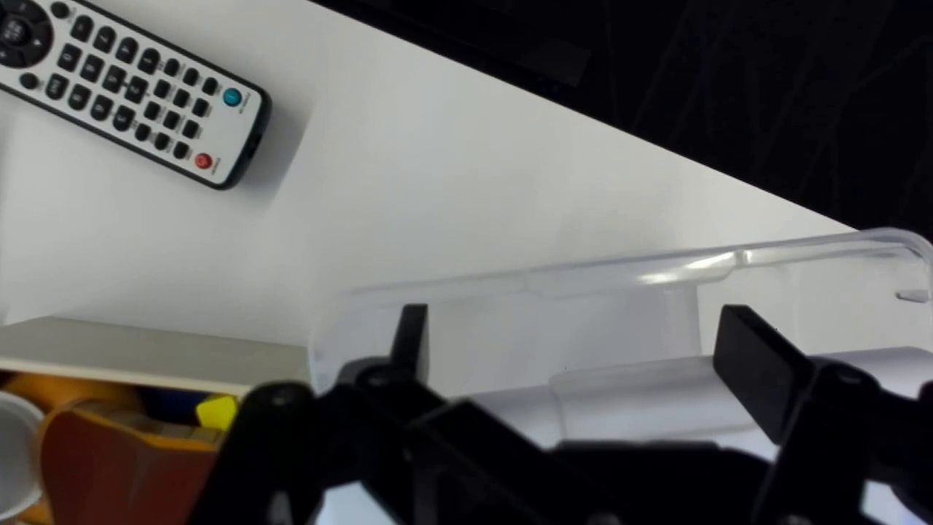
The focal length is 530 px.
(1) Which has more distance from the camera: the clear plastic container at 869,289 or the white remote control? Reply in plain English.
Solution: The clear plastic container, it's more distant.
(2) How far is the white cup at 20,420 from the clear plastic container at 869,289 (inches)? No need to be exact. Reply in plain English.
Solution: Approximately 16in.
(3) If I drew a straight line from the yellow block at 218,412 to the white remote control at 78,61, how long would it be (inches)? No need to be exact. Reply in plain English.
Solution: It comes to 6in.
